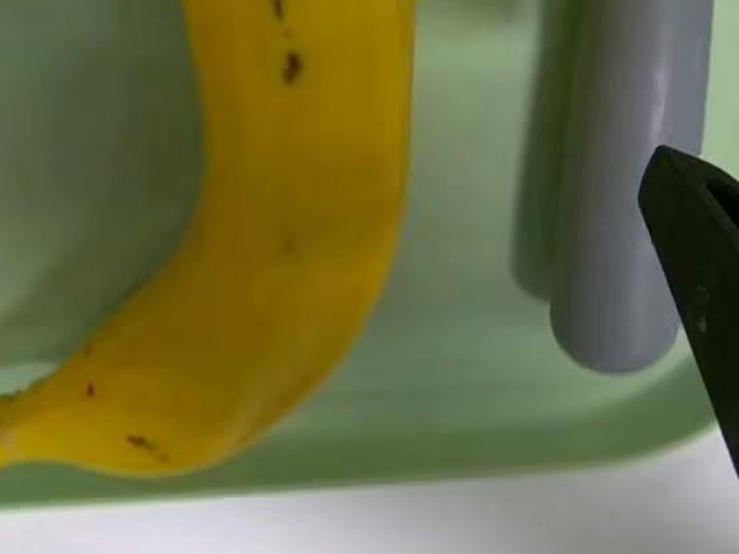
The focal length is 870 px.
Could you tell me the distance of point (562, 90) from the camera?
6.34 inches

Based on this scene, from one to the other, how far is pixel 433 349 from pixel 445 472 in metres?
0.032

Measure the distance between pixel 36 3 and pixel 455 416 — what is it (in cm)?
13.3

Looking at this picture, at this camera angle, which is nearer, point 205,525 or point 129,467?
point 129,467

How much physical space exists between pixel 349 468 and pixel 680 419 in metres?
0.076

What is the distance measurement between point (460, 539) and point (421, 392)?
64 millimetres

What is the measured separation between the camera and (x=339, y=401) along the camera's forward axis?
20.6 centimetres

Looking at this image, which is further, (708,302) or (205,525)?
(205,525)

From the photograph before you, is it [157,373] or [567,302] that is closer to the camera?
[157,373]

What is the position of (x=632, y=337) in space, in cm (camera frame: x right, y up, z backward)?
(4.7, -1.1, -17.1)

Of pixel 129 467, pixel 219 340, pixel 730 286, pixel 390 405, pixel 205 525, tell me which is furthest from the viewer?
pixel 205 525

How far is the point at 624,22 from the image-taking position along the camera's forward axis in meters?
0.138

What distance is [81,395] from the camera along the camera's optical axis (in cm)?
15.8

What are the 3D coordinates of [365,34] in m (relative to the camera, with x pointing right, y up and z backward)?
(-0.001, 0.031, -0.111)

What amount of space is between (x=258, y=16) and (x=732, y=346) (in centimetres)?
6.6

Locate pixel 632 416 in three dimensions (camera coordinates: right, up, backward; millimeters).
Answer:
(60, -32, -217)

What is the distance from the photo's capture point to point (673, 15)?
13.6cm

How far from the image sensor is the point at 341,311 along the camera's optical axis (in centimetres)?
14.1

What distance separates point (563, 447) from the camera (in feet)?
0.708

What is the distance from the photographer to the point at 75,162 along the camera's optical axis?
6.15 inches

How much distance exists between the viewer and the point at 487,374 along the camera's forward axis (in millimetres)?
206

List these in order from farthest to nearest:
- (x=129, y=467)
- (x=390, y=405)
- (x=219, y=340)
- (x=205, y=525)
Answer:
1. (x=205, y=525)
2. (x=390, y=405)
3. (x=129, y=467)
4. (x=219, y=340)
